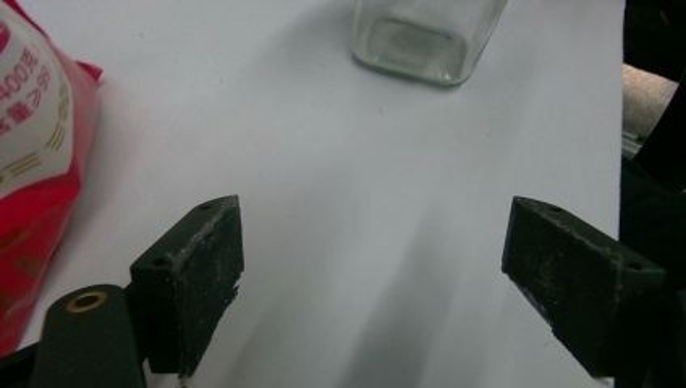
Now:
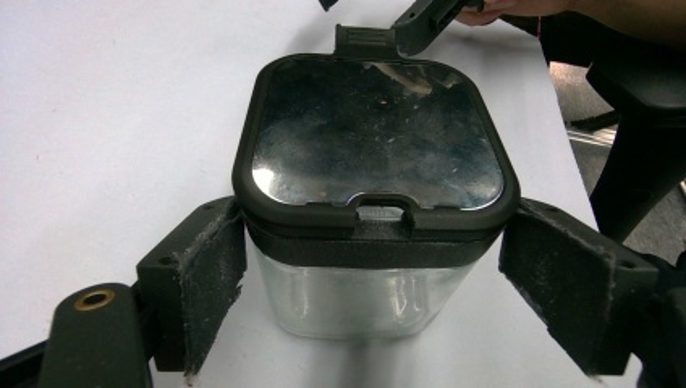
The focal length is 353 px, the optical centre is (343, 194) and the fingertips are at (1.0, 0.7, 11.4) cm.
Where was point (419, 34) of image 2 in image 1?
out of view
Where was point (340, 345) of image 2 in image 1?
[393, 79]
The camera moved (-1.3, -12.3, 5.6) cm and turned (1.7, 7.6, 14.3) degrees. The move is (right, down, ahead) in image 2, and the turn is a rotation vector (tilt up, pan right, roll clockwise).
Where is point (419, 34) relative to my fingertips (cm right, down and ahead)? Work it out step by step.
In image 1: out of view, so can't triangulate
Depth ≈ 24.3 cm
Right of the camera = (x - centre x) * depth / focal length = (419 - 343) * 24.3 / 353 = 5.2 cm
Down from the camera = (y - centre y) * depth / focal length = (34 - 194) * 24.3 / 353 = -11.0 cm
Offset = (right, down, depth) - fingertips = (5.2, -11.0, 24.3) - (1.0, 0.7, 11.4) = (4.2, -11.7, 12.9) cm
Between the fingers? no
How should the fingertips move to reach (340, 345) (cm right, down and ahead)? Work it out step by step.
In image 1: (393, 79)
Lens distortion: small
Without the rotation = (393, 79) rotated by (-1.7, -7.6, -14.3) degrees = (318, 88)
Parallax in y = 88 - 345 = -257 px
Pixels from centre = 88 - 194 = -106 px
Depth = (focal length * move down - pixels from centre * move ahead) / parallax = (353 * (-12.3) - (-106) * 5.6) / (-257) = (-4341.9 - (-593.6)) / (-257) = -3748.3 / (-257) = 14.6 cm
Right of the camera = (x - centre x) * depth / focal length = (340 - 343) * 14.6 / 353 = -0.1 cm
Down from the camera = (y - centre y) * depth / focal length = (345 - 194) * 14.6 / 353 = 6.2 cm
Offset = (right, down, depth) - fingertips = (-0.1, 6.2, 14.6) - (1.0, 0.7, 11.4) = (-1.1, 5.5, 3.2) cm
Between the fingers? no
